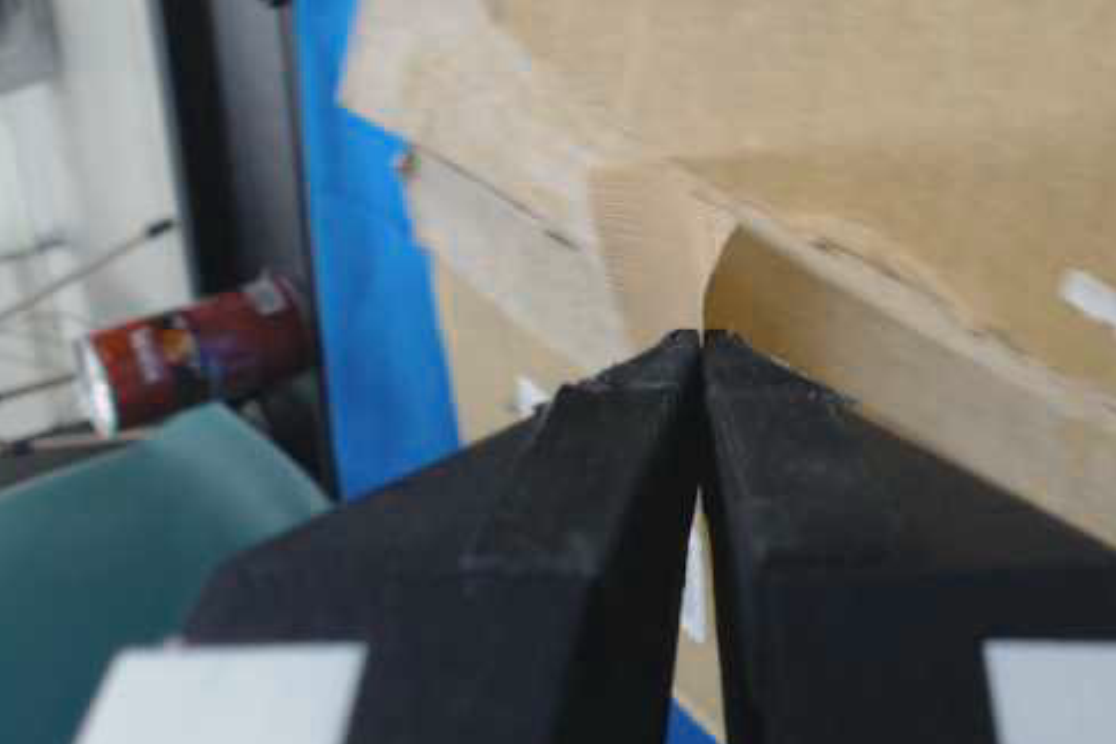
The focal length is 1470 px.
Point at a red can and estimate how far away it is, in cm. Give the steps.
Location: (226, 346)
Edge pixels: (82, 396), (304, 319)
Span in pixels = sqrt((304 - 82)^2 + (396 - 319)^2) = 235 px
Real span: about 11.7 cm
Depth = focal length * real span / span in pixels = 1470 * 11.7 / 235 = 73.2 cm
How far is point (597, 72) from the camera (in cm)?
22.6
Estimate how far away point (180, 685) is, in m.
0.07
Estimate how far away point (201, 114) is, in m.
0.80
